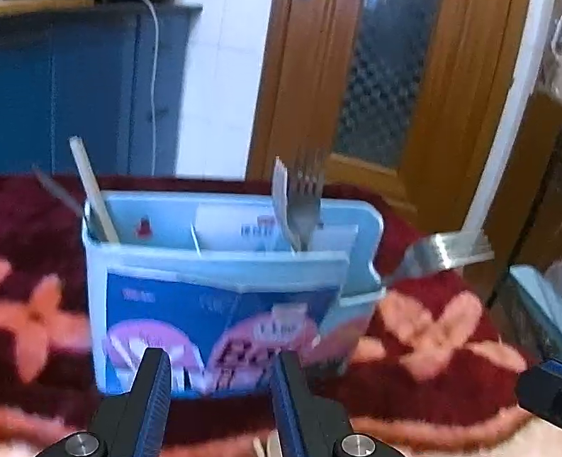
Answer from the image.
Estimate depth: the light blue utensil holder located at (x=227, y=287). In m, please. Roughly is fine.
0.21 m

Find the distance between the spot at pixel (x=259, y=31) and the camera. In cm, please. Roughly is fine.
144 cm

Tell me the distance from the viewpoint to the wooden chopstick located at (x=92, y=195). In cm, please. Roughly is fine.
23 cm

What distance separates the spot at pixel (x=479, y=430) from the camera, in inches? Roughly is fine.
11 in

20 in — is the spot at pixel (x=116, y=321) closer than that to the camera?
yes

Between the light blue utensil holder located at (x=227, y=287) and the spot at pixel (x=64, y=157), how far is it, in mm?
915 mm

